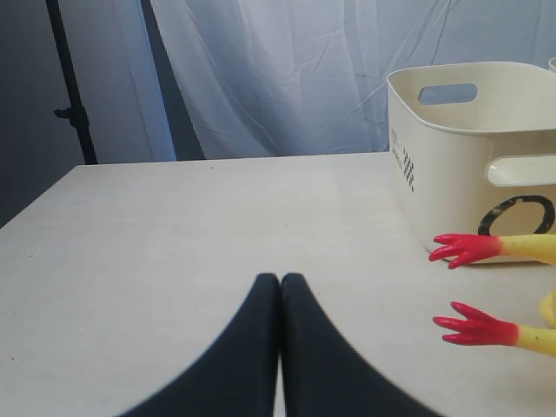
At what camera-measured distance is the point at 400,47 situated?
747 mm

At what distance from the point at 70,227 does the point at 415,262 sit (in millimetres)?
426

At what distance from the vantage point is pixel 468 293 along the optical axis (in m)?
0.391

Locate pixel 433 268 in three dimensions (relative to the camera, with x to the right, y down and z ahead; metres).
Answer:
(0.155, 0.078, 0.425)

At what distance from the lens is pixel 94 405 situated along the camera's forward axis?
322mm

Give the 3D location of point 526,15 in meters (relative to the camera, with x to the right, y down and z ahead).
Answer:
(0.409, -0.284, 0.706)

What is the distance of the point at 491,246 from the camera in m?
0.264

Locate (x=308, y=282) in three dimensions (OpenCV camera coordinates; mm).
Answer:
(31, 92, 422)

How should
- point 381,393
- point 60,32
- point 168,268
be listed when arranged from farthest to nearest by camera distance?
point 60,32, point 168,268, point 381,393

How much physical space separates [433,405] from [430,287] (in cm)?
12.3

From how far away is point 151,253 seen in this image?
490 millimetres

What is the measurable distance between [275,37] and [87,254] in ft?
1.656

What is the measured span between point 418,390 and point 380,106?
1.925 feet

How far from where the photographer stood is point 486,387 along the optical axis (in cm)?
30.7

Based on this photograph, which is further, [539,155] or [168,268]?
[168,268]

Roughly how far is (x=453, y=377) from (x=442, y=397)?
0.020 meters

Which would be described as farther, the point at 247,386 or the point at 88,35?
the point at 88,35

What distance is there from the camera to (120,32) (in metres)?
0.971

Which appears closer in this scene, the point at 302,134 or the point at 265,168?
the point at 265,168

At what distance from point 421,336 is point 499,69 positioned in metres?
0.370

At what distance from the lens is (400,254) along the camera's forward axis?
1.474ft

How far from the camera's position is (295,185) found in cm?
60.6

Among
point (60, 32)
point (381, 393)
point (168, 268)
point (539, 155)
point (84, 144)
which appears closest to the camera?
point (381, 393)
